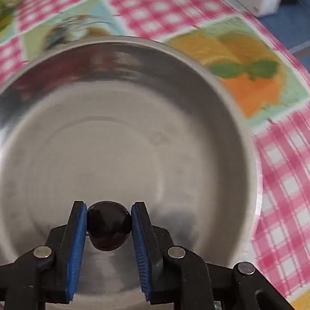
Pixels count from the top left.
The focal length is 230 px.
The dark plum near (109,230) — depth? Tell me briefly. Along the camera's viewing axis, the dark plum near (109,230) is 11.8 centimeters out.
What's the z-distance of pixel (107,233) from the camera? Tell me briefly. The range from the camera to pixel (107,233) is 11.7 centimeters.
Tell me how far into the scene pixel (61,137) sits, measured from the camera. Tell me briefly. The estimated depth of pixel (61,137) from the camera is 18.5 centimeters.
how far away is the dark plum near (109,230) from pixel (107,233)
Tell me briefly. The Euclidean distance from pixel (107,233) to the dark plum near (109,230) measures 0.2 centimeters.
